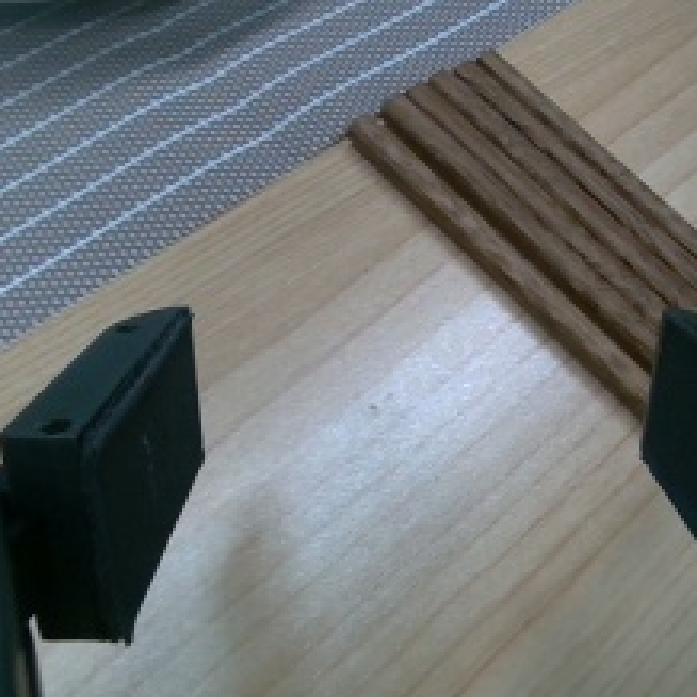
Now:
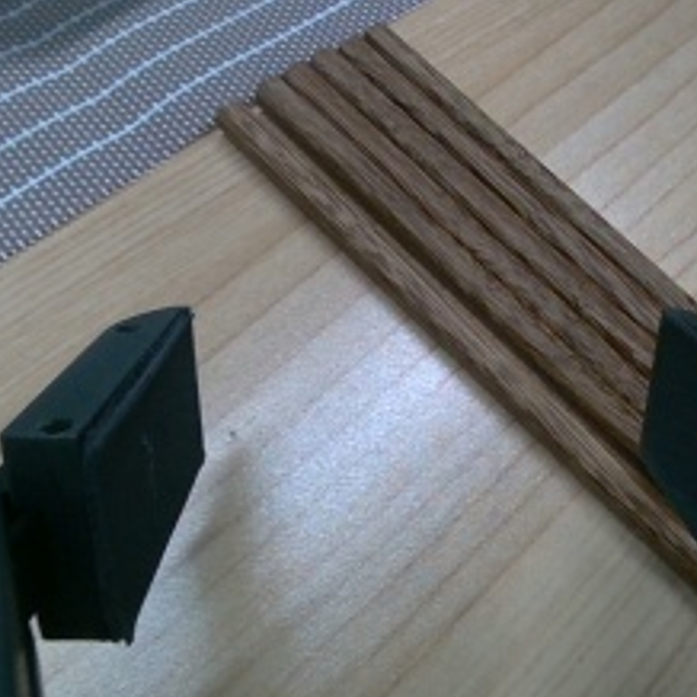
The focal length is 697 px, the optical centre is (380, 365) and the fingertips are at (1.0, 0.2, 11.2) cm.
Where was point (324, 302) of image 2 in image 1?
[448, 295]
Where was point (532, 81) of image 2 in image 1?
[626, 106]
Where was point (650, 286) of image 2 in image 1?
out of view
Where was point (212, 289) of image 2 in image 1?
[347, 281]
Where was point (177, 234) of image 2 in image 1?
[314, 232]
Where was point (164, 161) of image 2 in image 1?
[300, 166]
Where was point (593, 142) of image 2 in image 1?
[682, 162]
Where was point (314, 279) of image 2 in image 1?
[439, 275]
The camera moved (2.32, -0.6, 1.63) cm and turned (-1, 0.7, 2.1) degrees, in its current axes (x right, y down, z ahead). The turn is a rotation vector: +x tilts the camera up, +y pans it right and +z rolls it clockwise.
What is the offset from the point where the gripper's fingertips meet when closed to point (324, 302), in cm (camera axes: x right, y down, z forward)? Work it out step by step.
In image 1: (448, 295)
Lens distortion: small
Without the rotation = (448, 295) rotated by (1, -0.7, -2.1) degrees = (437, 280)
Disparity in x = 437 − 324 = 113 px
Pixels from centre = 437 − 380 = 57 px
Depth = (focal length × move right − pixels from centre × move ahead) ÷ disparity = (697 × 2.32 − 57 × 1.63) ÷ 113 = (1617.04 − 92.91) ÷ 113 = 1524.13 ÷ 113 = 13.5 cm
Right of the camera = (x − centre x) × depth ÷ focal length = (324 − 380) × 13.5 ÷ 697 = -1.1 cm
Down from the camera = (y − centre y) × depth ÷ focal length = (302 − 365) × 13.5 ÷ 697 = -1.2 cm
From the fingertips = (right, down, depth) − fingertips = (-1.1, -1.2, 13.5) − (1.0, 0.2, 11.2) = (-2.1, -1.4, 2.3) cm
Between the fingers? no
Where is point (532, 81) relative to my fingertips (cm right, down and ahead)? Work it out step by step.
In image 1: (626, 106)
Lens distortion: small
Without the rotation = (626, 106) rotated by (1, -0.7, -2.1) degrees = (608, 84)
Disparity in x = 608 − 532 = 76 px
Pixels from centre = 608 − 380 = 228 px
Depth = (focal length × move right − pixels from centre × move ahead) ÷ disparity = (697 × 2.32 − 228 × 1.63) ÷ 76 = (1617.04 − 371.64) ÷ 76 = 1245.4 ÷ 76 = 16.4 cm
Right of the camera = (x − centre x) × depth ÷ focal length = (532 − 380) × 16.4 ÷ 697 = 3.6 cm
Down from the camera = (y − centre y) × depth ÷ focal length = (81 − 365) × 16.4 ÷ 697 = -6.7 cm
From the fingertips = (right, down, depth) − fingertips = (3.6, -6.7, 16.4) − (1.0, 0.2, 11.2) = (2.6, -6.9, 5.2) cm
Between the fingers? no
